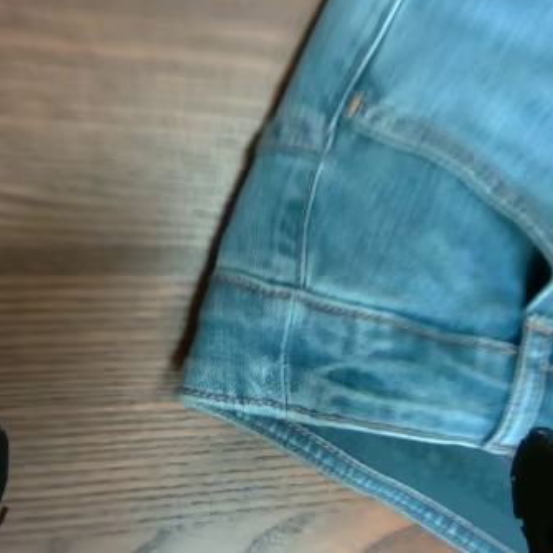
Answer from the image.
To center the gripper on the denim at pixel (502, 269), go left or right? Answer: right
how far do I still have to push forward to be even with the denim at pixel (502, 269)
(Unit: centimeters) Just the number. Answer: 10.1
